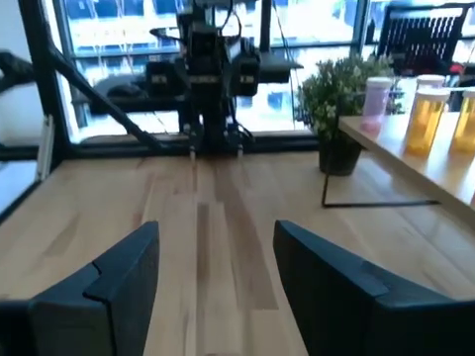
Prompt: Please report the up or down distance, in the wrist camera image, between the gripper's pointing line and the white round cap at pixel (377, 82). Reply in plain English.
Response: Nudge it 31 mm up.

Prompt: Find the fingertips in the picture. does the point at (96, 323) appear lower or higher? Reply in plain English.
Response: The point at (96, 323) is lower in the picture.

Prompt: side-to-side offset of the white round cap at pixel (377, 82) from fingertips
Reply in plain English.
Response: That's 203 mm to the right.

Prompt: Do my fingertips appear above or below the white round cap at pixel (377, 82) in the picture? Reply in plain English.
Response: In the picture, the fingertips are below the white round cap at pixel (377, 82).

